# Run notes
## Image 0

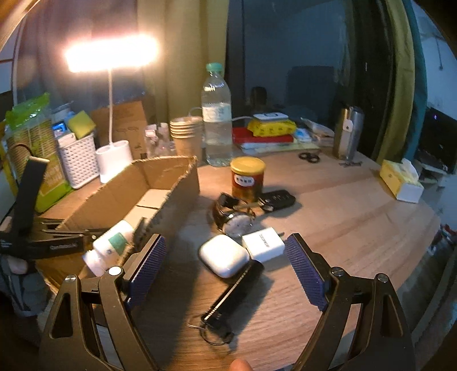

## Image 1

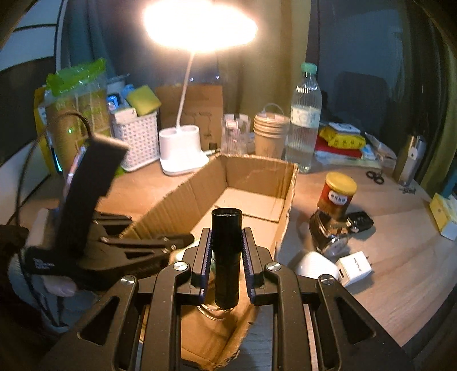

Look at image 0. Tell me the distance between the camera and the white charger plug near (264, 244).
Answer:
7.6 inches
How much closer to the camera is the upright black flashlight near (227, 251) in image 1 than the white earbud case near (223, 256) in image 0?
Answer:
3.0 inches
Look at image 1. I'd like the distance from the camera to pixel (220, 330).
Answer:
5.0 inches
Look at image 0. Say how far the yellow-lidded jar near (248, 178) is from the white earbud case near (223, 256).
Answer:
5.0 inches
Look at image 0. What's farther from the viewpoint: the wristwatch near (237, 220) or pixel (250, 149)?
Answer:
pixel (250, 149)
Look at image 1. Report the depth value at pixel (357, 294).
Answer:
5.5 inches
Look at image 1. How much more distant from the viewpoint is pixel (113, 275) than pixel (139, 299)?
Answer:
1.2 inches
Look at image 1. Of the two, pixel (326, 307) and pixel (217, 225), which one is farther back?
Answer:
pixel (217, 225)
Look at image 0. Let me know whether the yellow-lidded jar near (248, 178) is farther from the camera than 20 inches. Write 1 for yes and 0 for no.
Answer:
0
